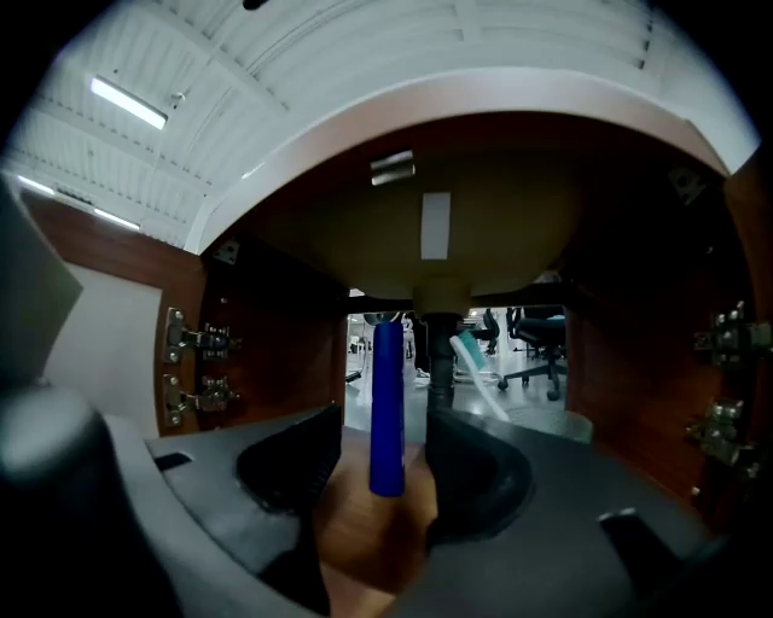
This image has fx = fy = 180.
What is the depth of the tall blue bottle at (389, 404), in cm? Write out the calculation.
Physical size ≈ 2.8 cm
Opposite edges: (371, 405), (404, 404)
Apparent size = sqrt((404 - 371)^2 + (405 - 404)^2) = 33 px
Distance from the camera = focal length * physical size / apparent size = 180 * 2.8 / 33 = 15.3 cm
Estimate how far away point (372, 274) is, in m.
0.24
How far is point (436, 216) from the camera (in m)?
0.15
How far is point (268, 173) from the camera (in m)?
0.11
